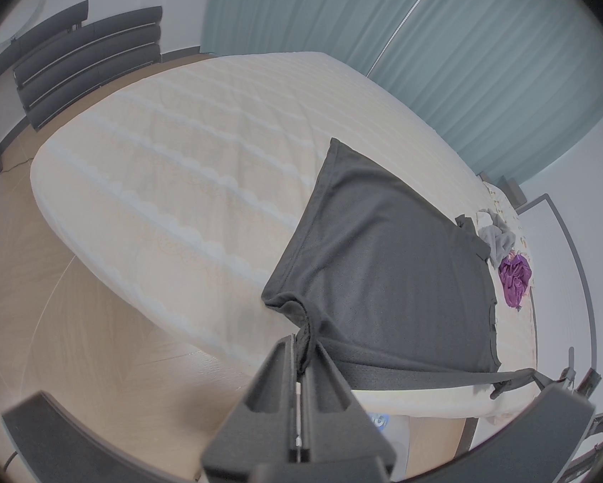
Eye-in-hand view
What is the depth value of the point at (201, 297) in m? The camera sees the point at (201, 297) at a depth of 0.152 meters.
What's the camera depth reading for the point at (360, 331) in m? Looking through the camera, the point at (360, 331) is about 0.185 meters away.
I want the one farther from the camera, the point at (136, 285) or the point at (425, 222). Seen from the camera, of the point at (136, 285) and the point at (425, 222) the further one is the point at (425, 222).
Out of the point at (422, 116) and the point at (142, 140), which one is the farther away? Depth comparison of the point at (422, 116) and the point at (142, 140): the farther is the point at (422, 116).
